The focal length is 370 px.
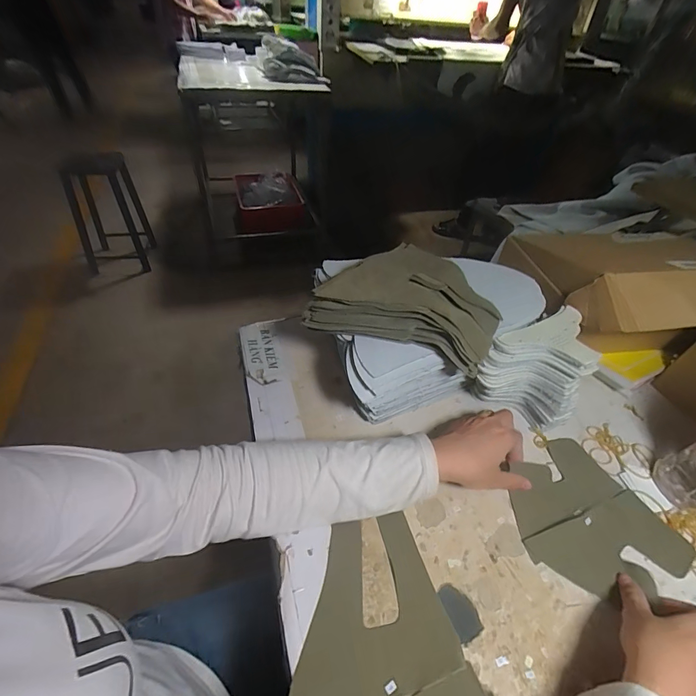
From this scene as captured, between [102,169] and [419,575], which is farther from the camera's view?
[102,169]

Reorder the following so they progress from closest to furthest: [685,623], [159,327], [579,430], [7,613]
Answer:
1. [7,613]
2. [685,623]
3. [579,430]
4. [159,327]

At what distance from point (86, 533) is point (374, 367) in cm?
26.7

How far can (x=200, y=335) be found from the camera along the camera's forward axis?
1.845 meters

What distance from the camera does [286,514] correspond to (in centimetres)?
34.6

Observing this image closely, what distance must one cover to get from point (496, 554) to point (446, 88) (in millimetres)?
2118

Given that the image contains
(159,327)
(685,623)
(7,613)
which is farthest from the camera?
(159,327)

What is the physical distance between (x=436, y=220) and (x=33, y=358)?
2.396 meters

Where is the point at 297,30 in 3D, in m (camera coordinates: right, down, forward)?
(-0.299, -1.888, 2.226)

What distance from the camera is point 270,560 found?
567 millimetres

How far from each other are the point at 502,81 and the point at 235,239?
1.706 meters

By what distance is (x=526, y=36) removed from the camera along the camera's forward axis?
164.9cm

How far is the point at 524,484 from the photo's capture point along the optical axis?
1.321 feet

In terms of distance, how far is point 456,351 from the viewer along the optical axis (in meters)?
0.382

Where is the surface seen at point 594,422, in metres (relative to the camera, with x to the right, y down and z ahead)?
(0.317, 0.095, 0.480)

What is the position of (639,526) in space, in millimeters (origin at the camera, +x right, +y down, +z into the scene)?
(301, 184, 386)

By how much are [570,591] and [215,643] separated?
1.299 ft

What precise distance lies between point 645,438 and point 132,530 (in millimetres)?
570

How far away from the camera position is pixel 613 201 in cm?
126.8

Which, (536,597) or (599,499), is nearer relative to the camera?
(536,597)

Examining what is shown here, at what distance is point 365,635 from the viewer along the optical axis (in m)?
0.310

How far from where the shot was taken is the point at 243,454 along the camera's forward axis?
0.356 meters

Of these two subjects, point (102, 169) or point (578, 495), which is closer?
point (578, 495)
